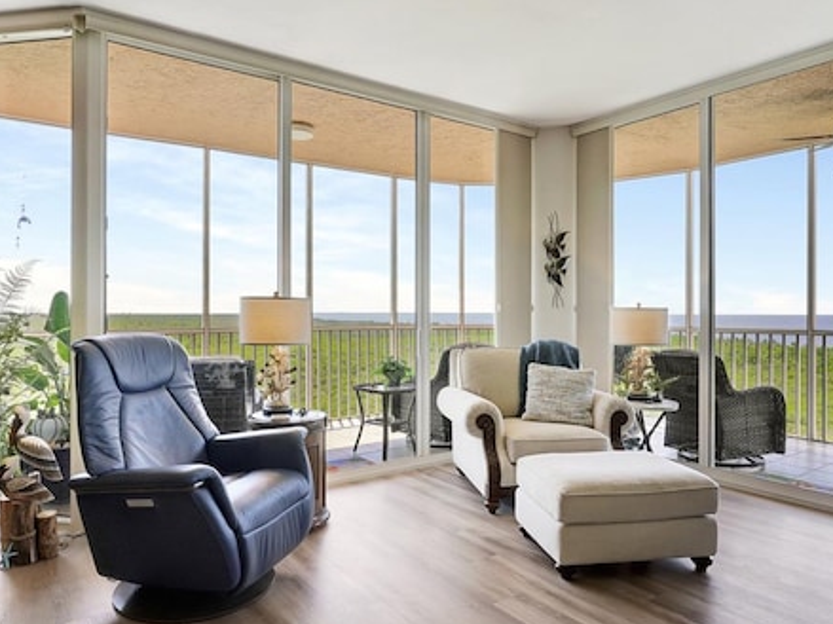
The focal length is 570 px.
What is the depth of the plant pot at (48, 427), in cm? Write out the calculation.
Edges: (26, 429), (70, 429)
Physical size ≈ 25.4 cm
Apparent size = 70 - 26 = 44 px
Depth = focal length × physical size / apparent size = 570 × 25.4 / 44 = 329.0 cm
